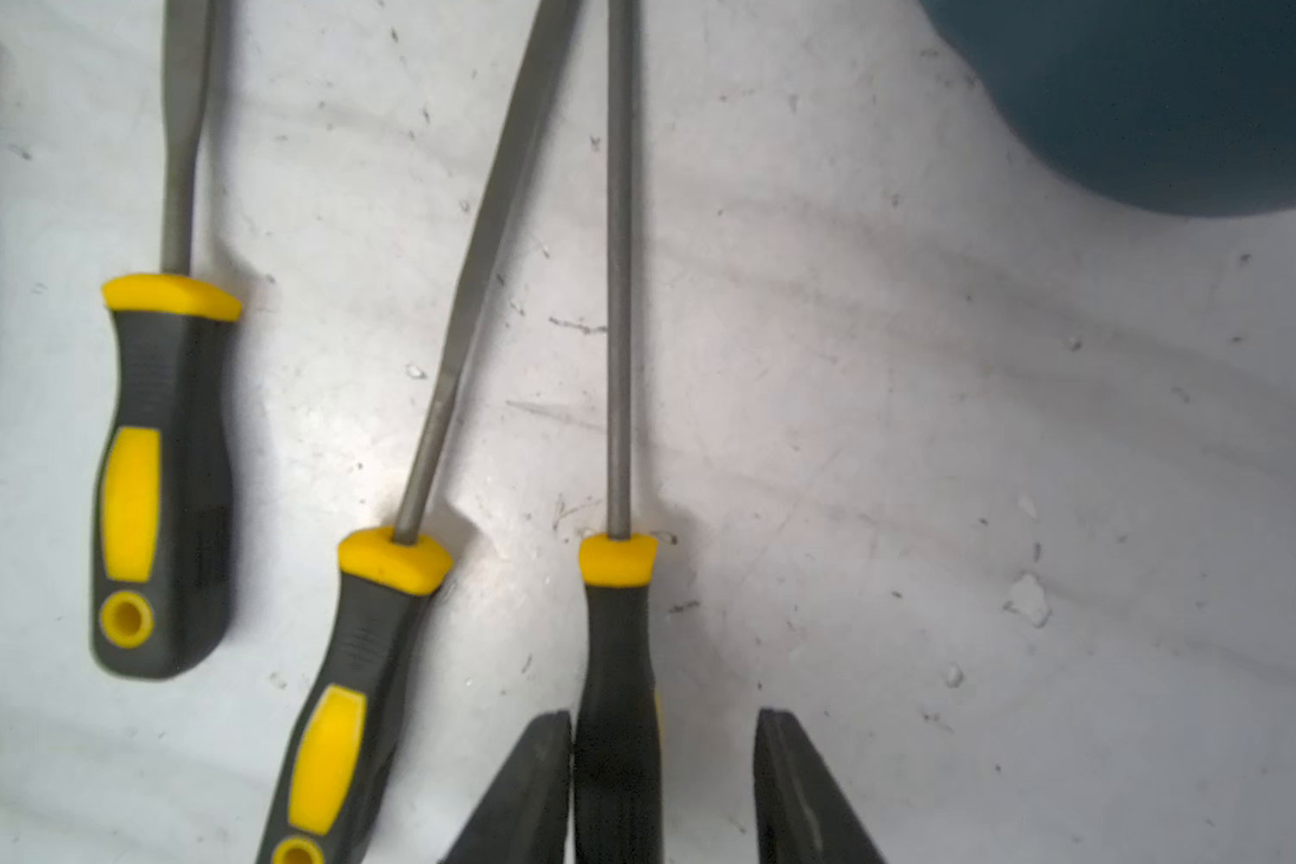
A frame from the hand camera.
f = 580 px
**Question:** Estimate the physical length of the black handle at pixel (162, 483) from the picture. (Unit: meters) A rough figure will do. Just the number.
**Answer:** 0.06

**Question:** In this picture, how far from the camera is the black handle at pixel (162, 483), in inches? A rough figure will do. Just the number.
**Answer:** 4

